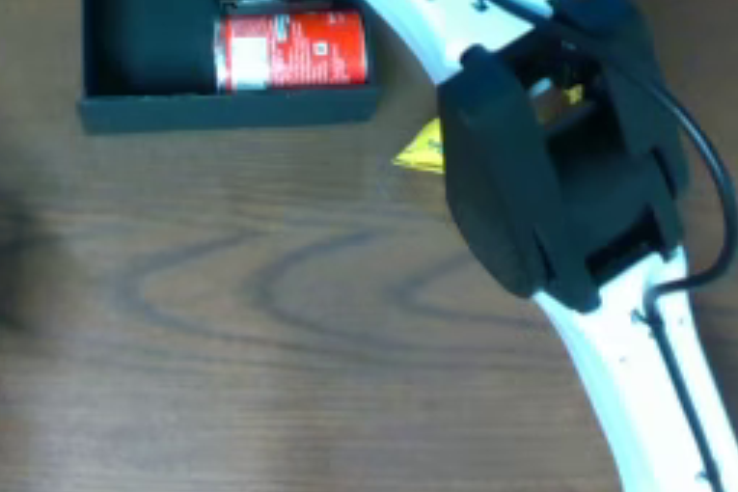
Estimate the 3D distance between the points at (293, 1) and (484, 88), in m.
0.307
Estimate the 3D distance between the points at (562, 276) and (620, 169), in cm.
5.3
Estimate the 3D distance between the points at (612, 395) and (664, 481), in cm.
5.6
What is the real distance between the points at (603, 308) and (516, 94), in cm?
12.4
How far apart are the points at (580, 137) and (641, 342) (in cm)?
10.4
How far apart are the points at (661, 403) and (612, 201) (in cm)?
11.6
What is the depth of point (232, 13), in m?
0.849
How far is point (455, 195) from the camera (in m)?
0.603
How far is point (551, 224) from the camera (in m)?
0.571
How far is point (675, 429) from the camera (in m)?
0.631
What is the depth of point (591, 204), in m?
0.575
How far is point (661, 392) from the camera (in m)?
0.621
